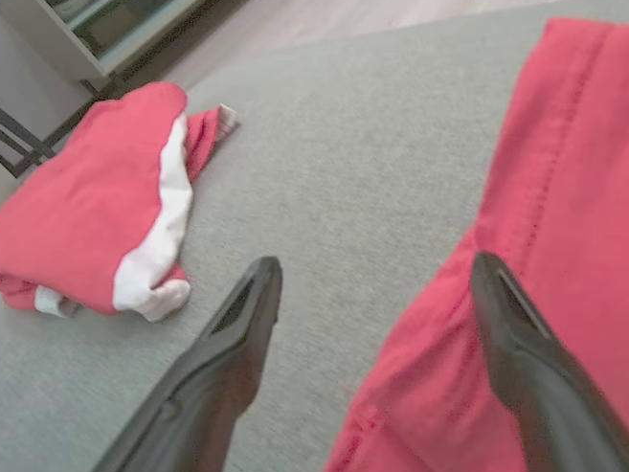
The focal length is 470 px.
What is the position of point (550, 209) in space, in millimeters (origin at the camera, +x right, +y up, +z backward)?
(57, 6, -109)

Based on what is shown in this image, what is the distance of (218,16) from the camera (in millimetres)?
2183

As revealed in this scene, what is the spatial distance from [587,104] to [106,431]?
0.23 meters

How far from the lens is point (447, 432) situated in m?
0.10

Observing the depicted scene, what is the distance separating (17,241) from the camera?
1.081 ft

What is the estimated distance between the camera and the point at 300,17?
1.65 metres

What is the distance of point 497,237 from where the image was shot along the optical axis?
0.12 metres

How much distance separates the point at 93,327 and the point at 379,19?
1270mm

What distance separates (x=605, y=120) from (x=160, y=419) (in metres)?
0.11

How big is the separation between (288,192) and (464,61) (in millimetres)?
127

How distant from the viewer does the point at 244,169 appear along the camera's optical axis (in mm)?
302

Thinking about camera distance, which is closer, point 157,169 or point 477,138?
point 477,138

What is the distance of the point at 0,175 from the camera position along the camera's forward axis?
1.74 m

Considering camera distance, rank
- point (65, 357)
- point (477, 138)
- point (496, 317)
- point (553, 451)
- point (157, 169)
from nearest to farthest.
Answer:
point (553, 451) → point (496, 317) → point (477, 138) → point (65, 357) → point (157, 169)

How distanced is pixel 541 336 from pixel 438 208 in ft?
0.38

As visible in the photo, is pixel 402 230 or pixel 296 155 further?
pixel 296 155

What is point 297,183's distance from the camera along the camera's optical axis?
260mm

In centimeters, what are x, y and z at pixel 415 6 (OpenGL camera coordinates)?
(27.8, 62.9, -126.3)

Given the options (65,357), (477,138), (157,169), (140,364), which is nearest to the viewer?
(477,138)

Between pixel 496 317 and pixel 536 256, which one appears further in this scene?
pixel 536 256

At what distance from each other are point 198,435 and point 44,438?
0.729 ft

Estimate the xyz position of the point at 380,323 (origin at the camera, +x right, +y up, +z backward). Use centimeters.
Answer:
(2.4, -3.1, -16.9)

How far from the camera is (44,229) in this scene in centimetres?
32.3
